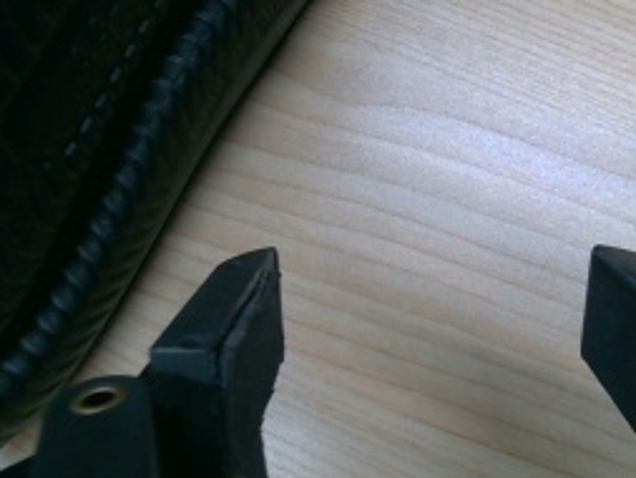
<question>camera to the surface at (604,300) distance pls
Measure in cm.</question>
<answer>about 8.5 centimetres</answer>
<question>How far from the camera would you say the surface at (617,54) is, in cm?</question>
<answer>about 14.1 centimetres</answer>
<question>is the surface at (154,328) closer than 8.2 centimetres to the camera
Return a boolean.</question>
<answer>false</answer>
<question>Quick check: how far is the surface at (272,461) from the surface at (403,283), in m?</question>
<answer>about 0.053 metres</answer>
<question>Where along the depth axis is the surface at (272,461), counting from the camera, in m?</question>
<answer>about 0.131 metres</answer>
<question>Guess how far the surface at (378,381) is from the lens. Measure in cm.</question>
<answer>about 13.1 centimetres</answer>
